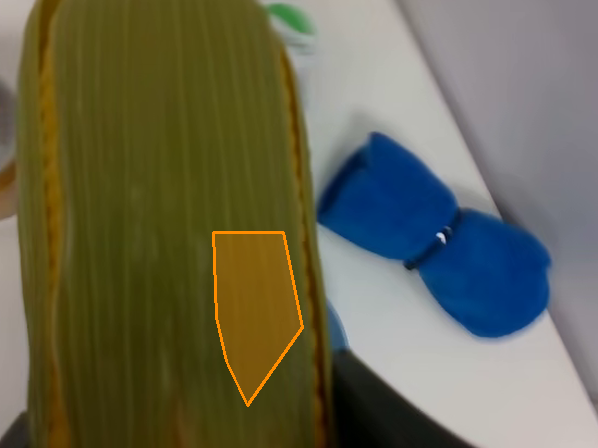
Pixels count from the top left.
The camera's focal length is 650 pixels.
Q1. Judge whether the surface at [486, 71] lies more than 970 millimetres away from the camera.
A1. nope

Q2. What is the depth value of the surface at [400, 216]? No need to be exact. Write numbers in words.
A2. four hundred twenty millimetres

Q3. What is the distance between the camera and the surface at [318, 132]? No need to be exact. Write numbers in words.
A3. four hundred fifty-four millimetres

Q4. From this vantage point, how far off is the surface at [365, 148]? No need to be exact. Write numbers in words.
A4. four hundred twenty-one millimetres

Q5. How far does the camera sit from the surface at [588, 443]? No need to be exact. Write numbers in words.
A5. four hundred sixty-nine millimetres

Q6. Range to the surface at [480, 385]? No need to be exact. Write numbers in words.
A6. four hundred fifty millimetres

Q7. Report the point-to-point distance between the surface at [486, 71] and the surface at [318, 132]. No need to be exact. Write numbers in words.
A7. one hundred twenty-five millimetres

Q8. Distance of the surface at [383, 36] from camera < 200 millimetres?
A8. nope

